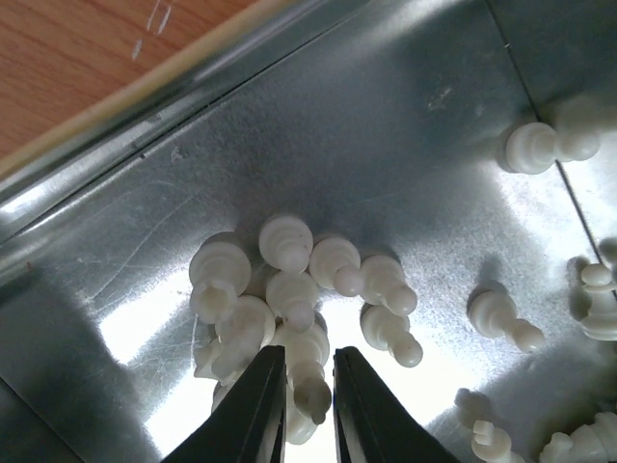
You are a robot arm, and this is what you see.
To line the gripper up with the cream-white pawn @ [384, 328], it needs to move 2 cm right.
